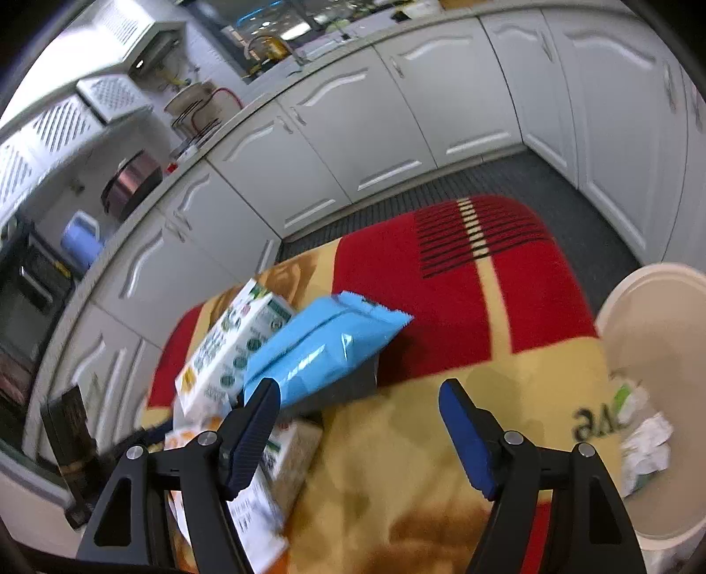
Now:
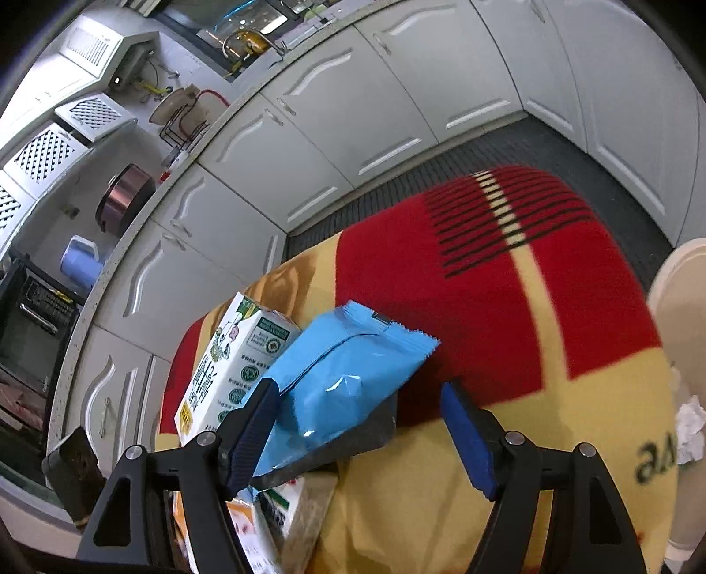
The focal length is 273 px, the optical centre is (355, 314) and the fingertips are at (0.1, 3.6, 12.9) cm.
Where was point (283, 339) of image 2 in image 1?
[285, 319]
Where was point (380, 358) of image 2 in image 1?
[366, 326]
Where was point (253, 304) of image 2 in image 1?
[263, 289]
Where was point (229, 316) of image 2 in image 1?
[242, 297]
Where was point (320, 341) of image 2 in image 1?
[317, 317]
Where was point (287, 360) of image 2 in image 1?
[286, 332]
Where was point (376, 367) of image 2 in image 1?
[363, 332]
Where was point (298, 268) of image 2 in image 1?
[300, 264]
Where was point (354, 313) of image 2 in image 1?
[346, 299]
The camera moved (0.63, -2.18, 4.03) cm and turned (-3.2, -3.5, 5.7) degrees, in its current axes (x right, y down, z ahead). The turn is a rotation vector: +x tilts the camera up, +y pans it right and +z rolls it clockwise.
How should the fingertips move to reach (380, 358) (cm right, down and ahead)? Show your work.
Match in image 1: (366, 326)
Lens distortion: small
Corrected for the turn = (366, 326) rotated by (3.2, 3.5, -5.7) degrees = (383, 309)
Disparity in y = 309 - 358 = -49 px
Pixels from centre = 309 - 314 = -5 px
Depth = (focal length * move down - pixels from centre * move ahead) / disparity = (273 * (-2.18) - (-5) * 4.03) / (-49) = (-595.14 - (-20.15)) / (-49) = -574.99 / (-49) = 11.7 cm
Right of the camera = (x - centre x) * depth / focal length = (380 - 355) * 11.7 / 273 = 1.1 cm
Down from the camera = (y - centre y) * depth / focal length = (358 - 314) * 11.7 / 273 = 1.9 cm
Offset = (right, down, depth) - fingertips = (1.1, 1.9, 11.7) - (0.1, 3.6, 12.9) = (1.0, -1.7, -1.2) cm
Would closing now pinch that exact spot? no
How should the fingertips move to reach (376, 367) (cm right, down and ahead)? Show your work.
Match in image 1: (363, 332)
Lens distortion: small
Corrected for the turn = (363, 332) rotated by (3.2, 3.5, -5.7) degrees = (381, 315)
Disparity in y = 315 - 367 = -52 px
Pixels from centre = 315 - 314 = 1 px
Depth = (focal length * move down - pixels from centre * move ahead) / disparity = (273 * (-2.18) - 1 * 4.03) / (-52) = (-595.14 - 4.03) / (-52) = -599.17 / (-52) = 11.5 cm
Right of the camera = (x - centre x) * depth / focal length = (376 - 355) * 11.5 / 273 = 0.9 cm
Down from the camera = (y - centre y) * depth / focal length = (367 - 314) * 11.5 / 273 = 2.2 cm
Offset = (right, down, depth) - fingertips = (0.9, 2.2, 11.5) - (0.1, 3.6, 12.9) = (0.8, -1.4, -1.4) cm
Would closing now pinch that exact spot? maybe
